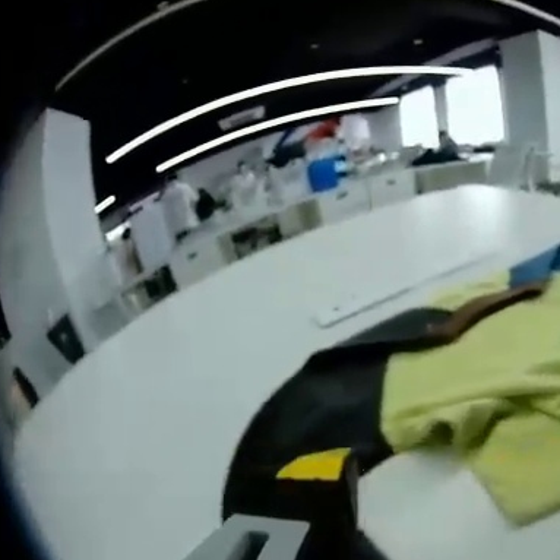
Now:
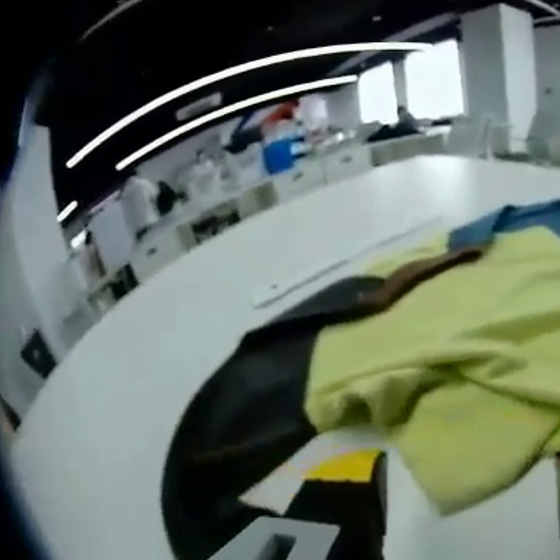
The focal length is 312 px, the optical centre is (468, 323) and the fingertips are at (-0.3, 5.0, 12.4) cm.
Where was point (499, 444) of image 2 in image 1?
out of view
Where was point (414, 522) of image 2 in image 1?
[488, 534]
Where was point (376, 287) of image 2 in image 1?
[444, 319]
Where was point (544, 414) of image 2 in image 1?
out of view
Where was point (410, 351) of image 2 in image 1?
[484, 383]
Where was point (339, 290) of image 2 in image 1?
[408, 319]
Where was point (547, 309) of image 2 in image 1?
out of view
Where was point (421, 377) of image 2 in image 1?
[497, 407]
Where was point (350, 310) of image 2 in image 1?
[419, 340]
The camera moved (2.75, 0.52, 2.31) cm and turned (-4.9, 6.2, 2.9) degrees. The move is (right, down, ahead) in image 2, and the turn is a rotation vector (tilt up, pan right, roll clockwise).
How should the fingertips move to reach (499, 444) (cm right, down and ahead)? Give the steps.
Match in image 1: out of view, so can't triangulate
Estimated depth ~ 15.9 cm
Right of the camera ~ 1.7 cm
Down from the camera ~ 6.6 cm
Offset = (right, down, depth) - fingertips = (1.7, 6.6, 15.9) - (-0.3, 5.0, 12.4) = (2.0, 1.6, 3.5) cm
If I closed now, would that point be between the fingertips? no
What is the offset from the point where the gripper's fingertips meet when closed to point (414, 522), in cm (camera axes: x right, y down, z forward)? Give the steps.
Match in image 1: (488, 534)
Lens distortion: too large to triangulate
Estimated depth ~ 13.0 cm
Right of the camera ~ -2.7 cm
Down from the camera ~ 9.9 cm
Offset = (right, down, depth) - fingertips = (-2.7, 9.9, 13.0) - (-0.3, 5.0, 12.4) = (-2.4, 4.9, 0.6) cm
If I closed now, would that point be between the fingertips? no
